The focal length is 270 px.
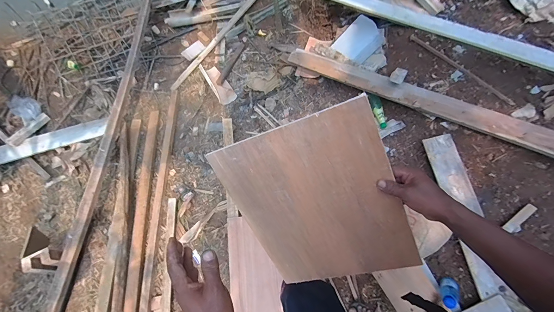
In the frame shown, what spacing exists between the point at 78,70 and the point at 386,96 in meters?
1.960

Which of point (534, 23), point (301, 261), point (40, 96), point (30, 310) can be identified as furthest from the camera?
point (40, 96)

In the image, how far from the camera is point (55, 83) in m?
1.817

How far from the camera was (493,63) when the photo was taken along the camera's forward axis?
1237 millimetres

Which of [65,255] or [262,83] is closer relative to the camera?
[65,255]

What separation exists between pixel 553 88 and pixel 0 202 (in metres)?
2.859

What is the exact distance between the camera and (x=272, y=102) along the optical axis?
166.1 centimetres

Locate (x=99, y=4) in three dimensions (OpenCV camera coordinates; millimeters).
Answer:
(-1181, -1012, 1804)

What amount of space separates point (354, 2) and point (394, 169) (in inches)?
47.30

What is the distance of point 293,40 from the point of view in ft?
5.811

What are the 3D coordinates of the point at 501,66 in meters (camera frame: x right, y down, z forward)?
(1.007, -0.399, 1.212)

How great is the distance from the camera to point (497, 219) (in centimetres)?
109.5

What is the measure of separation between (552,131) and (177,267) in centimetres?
133.9

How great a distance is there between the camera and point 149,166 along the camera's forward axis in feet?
5.194

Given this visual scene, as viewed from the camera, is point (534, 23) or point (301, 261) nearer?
point (301, 261)

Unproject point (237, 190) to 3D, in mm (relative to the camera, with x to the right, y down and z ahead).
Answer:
(-87, 77, 596)

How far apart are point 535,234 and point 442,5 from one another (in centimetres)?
117.6

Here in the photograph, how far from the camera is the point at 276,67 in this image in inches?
68.19

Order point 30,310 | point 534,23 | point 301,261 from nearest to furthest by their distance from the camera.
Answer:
point 301,261
point 534,23
point 30,310

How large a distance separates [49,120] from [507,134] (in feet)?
8.051

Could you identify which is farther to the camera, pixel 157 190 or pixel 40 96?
pixel 40 96

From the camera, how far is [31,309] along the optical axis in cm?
133.5

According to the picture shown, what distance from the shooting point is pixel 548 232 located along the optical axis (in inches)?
40.02
